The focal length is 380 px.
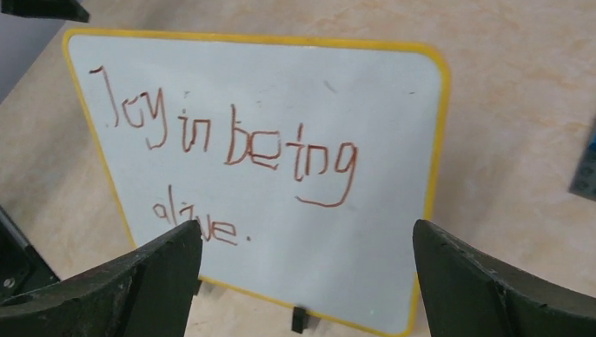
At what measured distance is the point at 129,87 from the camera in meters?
0.354

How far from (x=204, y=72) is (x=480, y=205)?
31.0 centimetres

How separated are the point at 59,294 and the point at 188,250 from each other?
0.174ft

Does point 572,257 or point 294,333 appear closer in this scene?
point 572,257

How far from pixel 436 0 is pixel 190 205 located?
412 millimetres

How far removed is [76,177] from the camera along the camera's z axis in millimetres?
620

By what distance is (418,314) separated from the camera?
0.383 meters

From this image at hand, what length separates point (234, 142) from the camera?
0.330m

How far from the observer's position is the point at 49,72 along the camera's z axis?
73.8cm

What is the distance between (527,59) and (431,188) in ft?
0.909

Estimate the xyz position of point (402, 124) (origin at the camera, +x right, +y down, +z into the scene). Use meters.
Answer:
(0.073, -0.031, 0.259)

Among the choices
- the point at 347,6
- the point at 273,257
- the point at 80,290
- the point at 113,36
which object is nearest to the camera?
the point at 80,290

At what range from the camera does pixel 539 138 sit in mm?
398

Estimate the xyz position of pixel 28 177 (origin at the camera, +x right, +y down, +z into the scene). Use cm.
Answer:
(-45.9, 1.6, 66.0)

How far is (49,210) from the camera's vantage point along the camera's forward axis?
617 mm

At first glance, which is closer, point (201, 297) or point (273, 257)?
point (273, 257)

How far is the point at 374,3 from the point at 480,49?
0.548 feet

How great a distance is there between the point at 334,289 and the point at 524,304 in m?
0.308

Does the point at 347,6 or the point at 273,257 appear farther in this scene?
the point at 347,6

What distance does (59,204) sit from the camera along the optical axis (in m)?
0.613

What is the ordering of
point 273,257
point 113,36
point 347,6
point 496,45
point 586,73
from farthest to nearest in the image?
point 347,6 → point 496,45 → point 586,73 → point 273,257 → point 113,36

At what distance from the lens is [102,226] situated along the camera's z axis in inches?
22.37

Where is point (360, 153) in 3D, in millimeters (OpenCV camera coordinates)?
(47, -11, 282)
